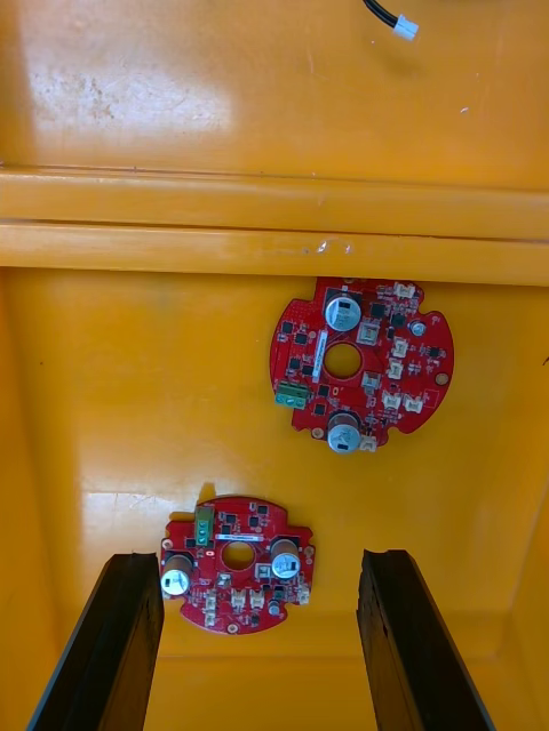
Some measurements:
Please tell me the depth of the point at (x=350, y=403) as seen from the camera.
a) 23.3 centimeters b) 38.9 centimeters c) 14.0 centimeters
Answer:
a
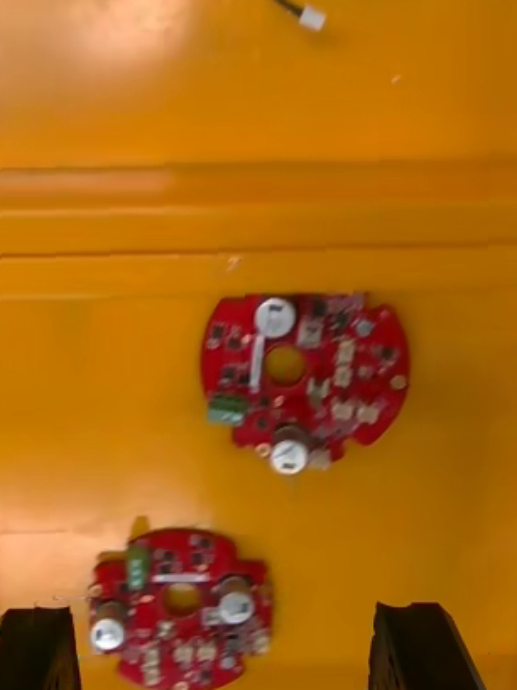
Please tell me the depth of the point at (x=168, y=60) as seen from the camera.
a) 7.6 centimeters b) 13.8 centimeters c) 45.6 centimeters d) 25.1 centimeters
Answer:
d
